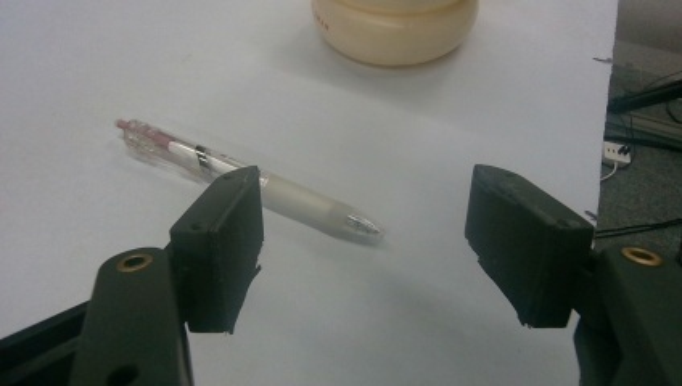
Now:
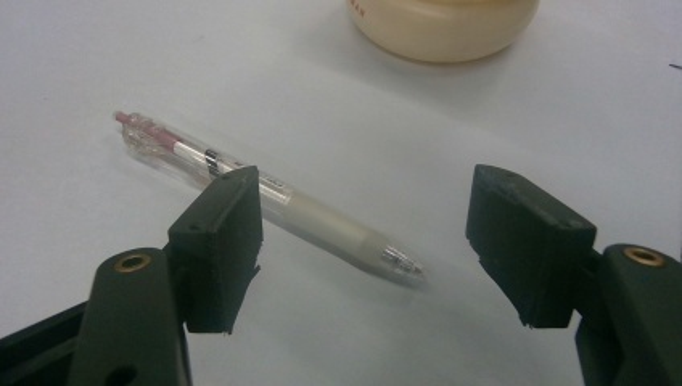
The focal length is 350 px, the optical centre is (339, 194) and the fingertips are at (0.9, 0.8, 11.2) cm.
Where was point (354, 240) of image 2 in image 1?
[321, 210]
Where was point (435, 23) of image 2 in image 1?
[390, 32]
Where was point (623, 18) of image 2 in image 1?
[554, 21]
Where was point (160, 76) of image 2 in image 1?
[153, 89]
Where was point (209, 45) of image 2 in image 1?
[197, 61]
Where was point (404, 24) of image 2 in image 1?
[362, 35]
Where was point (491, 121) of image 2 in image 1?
[445, 114]
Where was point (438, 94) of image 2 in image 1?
[398, 92]
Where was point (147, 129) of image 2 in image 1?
[144, 132]
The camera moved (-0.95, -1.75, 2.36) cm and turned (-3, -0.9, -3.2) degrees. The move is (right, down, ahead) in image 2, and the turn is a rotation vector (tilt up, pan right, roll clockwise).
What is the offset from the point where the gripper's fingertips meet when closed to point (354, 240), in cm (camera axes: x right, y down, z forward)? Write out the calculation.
In image 1: (321, 210)
Lens distortion: small
Without the rotation = (321, 210) rotated by (3, 0.9, 3.2) degrees = (326, 191)
Shift in y = 191 - 240 = -49 px
Pixels from centre = 191 - 194 = -3 px
Depth = (focal length · move down - pixels from centre · move ahead) / shift = (350 · (-1.75) - (-3) · 2.36) / (-49) = (-612.5 - (-7.08)) / (-49) = -605.42 / (-49) = 12.4 cm
Right of the camera = (x - centre x) · depth / focal length = (354 - 339) · 12.4 / 350 = 0.5 cm
Down from the camera = (y - centre y) · depth / focal length = (240 - 194) · 12.4 / 350 = 1.6 cm
Offset = (right, down, depth) - fingertips = (0.5, 1.6, 12.4) - (0.9, 0.8, 11.2) = (-0.4, 0.8, 1.2) cm
Is that point where the fingertips would close? maybe
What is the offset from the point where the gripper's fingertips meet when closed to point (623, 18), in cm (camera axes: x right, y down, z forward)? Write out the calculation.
In image 1: (554, 21)
Lens distortion: small
Without the rotation = (554, 21) rotated by (3, 0.9, 3.2) degrees = (578, 9)
Shift in x = 578 - 623 = -45 px
Pixels from centre = 578 - 339 = 239 px
Depth = (focal length · move right - pixels from centre · move ahead) / shift = (350 · (-0.95) - 239 · 2.36) / (-45) = (-332.5 - 564.04) / (-45) = -896.54 / (-45) = 19.9 cm
Right of the camera ≈ 16.3 cm
Down from the camera ≈ -10.1 cm
Offset = (right, down, depth) - fingertips = (16.3, -10.1, 19.9) - (0.9, 0.8, 11.2) = (15.4, -10.9, 8.7) cm
Is that point where the fingertips would close? no
